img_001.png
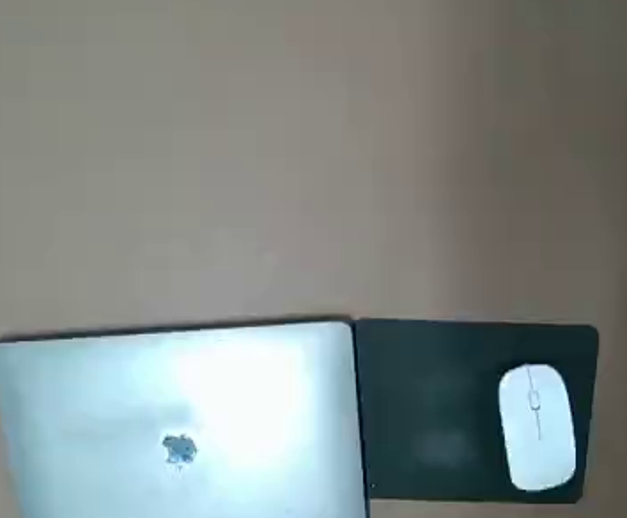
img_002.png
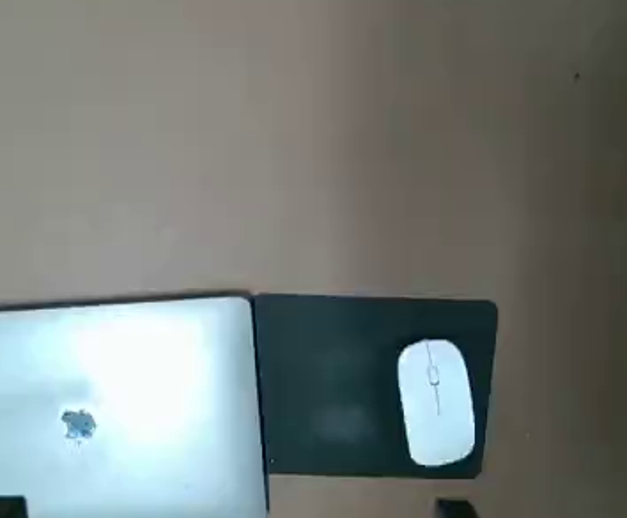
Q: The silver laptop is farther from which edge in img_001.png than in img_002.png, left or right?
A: Left
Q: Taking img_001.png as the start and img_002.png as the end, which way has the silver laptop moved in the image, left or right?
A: Left
